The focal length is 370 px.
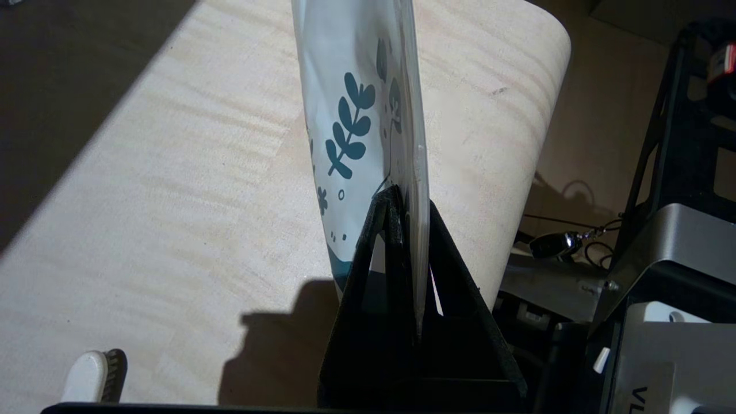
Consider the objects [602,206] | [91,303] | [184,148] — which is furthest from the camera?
[602,206]

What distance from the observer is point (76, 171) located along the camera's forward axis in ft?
0.540

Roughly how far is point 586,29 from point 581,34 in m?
0.031

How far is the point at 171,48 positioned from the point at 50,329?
0.451 ft

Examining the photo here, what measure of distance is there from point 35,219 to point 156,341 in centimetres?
7.5

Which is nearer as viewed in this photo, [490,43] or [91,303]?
[91,303]

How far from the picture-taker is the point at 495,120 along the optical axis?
0.198 meters

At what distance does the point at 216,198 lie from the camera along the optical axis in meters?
0.168

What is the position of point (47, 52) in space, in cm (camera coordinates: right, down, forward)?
(-15.5, -7.8, 17.9)

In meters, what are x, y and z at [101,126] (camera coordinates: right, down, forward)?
(-0.124, -0.040, 0.172)

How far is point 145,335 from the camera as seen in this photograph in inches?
5.87

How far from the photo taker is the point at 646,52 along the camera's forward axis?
3.984 feet

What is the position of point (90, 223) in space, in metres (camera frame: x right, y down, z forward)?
(-0.119, 0.004, 0.159)

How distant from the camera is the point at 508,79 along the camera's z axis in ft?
0.677

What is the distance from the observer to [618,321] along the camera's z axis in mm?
301

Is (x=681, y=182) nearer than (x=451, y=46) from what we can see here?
No

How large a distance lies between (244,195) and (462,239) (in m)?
0.103

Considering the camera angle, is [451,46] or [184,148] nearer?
[184,148]

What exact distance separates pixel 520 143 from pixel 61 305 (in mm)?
222

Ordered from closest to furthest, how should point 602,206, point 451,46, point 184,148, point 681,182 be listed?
point 184,148 → point 451,46 → point 681,182 → point 602,206

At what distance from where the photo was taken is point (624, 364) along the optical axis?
0.908 ft

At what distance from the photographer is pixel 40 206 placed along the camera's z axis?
0.159 m

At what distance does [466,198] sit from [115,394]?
0.553ft
